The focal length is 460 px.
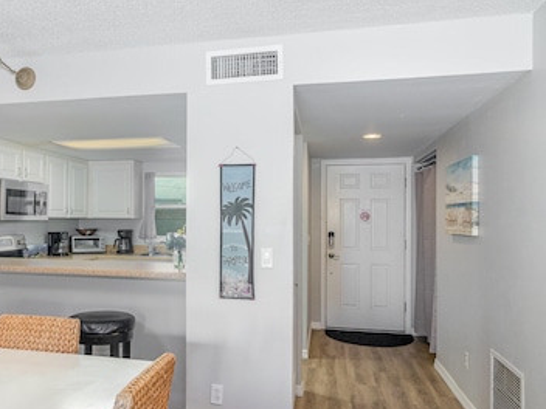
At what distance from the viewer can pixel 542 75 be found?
93.8 inches

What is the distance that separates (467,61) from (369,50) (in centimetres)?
47

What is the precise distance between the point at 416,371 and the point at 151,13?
3.70 meters

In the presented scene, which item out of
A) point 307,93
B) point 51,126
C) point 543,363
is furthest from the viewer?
point 51,126

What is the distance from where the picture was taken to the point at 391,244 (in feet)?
18.9

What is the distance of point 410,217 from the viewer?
5.71 m

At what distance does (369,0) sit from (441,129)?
6.63 ft

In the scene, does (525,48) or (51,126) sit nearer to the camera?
(525,48)

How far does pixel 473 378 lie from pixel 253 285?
1.78 meters

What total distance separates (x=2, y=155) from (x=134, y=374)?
125 inches

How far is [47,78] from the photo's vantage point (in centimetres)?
272

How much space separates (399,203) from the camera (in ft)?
18.9

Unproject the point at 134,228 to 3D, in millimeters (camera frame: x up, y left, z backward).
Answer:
(-320, 1851, -5827)

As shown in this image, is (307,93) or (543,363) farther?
(307,93)

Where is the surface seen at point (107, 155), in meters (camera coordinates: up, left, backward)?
(0.59, 2.01, -5.32)

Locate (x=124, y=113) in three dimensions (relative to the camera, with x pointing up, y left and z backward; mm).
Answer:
(638, 1050, -3123)

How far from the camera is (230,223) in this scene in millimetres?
2593

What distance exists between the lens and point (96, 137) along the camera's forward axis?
3925mm

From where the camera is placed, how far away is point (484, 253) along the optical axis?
312cm

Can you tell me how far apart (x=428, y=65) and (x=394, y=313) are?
386 centimetres

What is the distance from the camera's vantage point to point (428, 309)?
209 inches

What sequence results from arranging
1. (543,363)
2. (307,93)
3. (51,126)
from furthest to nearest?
(51,126), (307,93), (543,363)

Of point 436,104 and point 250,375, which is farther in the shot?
point 436,104
